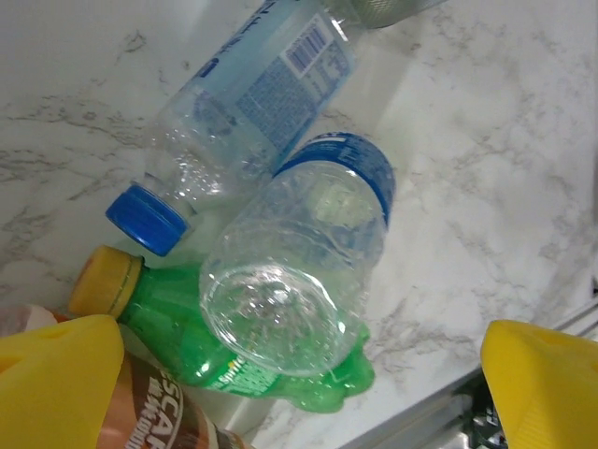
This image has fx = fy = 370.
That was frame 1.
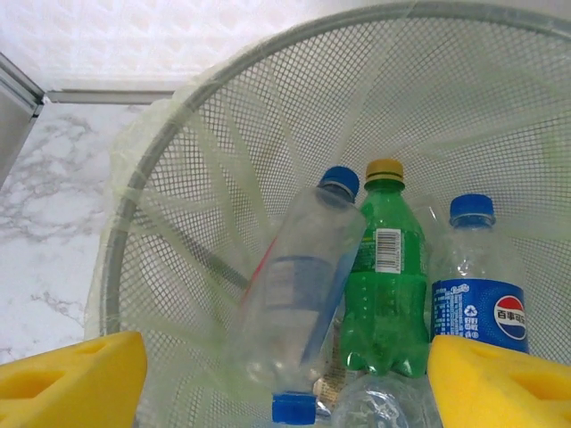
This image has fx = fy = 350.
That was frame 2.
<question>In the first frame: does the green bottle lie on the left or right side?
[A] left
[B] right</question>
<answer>[A]</answer>
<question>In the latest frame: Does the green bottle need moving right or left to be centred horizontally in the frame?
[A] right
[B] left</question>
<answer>[B]</answer>
